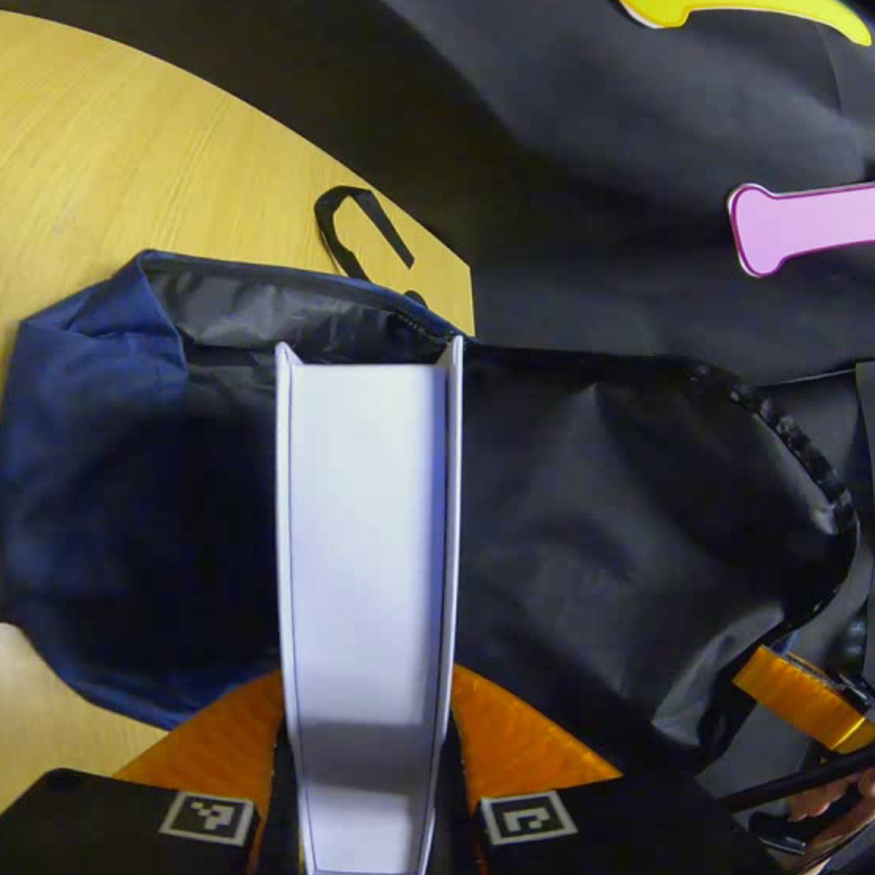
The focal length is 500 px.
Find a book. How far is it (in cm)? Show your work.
Location: (367, 568)
Endpoints: (279, 612), (455, 612)
Size in pixels = 455 − 279 = 176 px
True size ≈ 3.8 cm
Distance = focal length × true size / size in pixels = 500 × 3.8 / 176 = 10.8 cm
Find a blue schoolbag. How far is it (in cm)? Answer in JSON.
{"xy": [115, 504], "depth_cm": 23.7}
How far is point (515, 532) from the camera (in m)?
0.237
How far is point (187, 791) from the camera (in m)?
0.067
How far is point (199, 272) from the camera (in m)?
0.245
